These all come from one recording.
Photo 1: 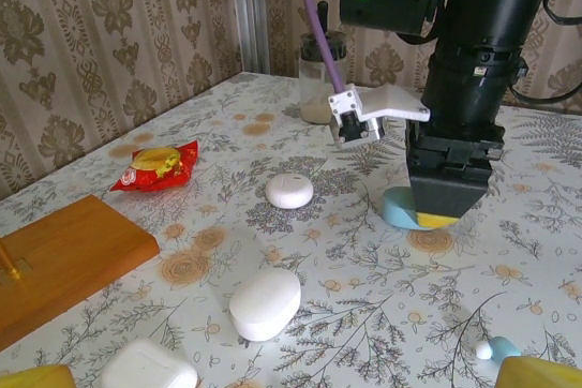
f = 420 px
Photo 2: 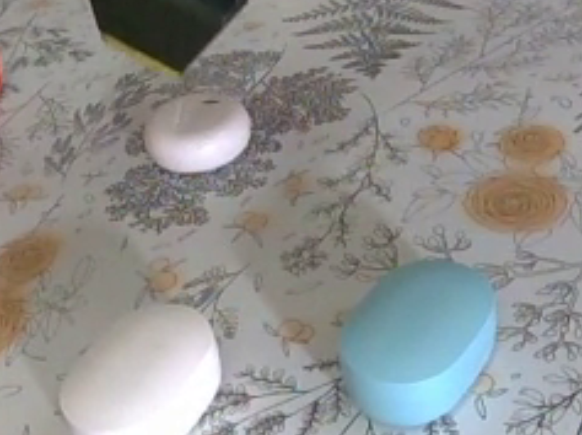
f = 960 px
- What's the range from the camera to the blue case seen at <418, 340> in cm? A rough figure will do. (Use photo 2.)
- It's 29 cm away.
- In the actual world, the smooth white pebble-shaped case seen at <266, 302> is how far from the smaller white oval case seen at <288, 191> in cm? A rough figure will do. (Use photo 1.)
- ~16 cm
